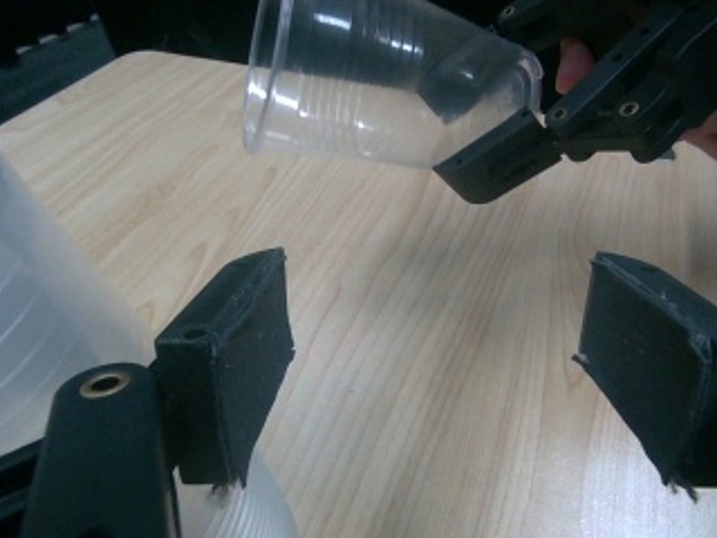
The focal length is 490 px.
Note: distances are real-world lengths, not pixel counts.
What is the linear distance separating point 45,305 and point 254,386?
3.3 centimetres

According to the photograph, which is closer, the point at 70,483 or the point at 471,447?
the point at 70,483

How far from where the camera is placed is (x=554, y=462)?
19.7cm

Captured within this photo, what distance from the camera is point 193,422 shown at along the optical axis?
2.77 inches

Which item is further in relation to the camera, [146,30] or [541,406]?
[146,30]

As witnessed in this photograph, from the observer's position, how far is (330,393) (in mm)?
228

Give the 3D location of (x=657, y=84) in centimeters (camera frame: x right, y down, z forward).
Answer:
(8.4, -5.2, 13.0)

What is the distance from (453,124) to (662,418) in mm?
116

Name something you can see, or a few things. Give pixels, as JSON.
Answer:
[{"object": "clear cup", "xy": [366, 86]}]

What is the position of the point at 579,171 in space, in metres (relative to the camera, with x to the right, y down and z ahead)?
(0.155, -0.068, 0.331)

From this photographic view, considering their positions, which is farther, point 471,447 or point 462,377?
point 462,377

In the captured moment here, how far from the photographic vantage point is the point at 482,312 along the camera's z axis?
253mm

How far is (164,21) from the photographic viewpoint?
1308 millimetres

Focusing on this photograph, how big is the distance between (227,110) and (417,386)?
30.3cm

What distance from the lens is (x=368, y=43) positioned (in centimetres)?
14.6

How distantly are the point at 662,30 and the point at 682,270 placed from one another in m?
0.174

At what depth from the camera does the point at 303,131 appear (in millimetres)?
160

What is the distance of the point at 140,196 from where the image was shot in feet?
1.132
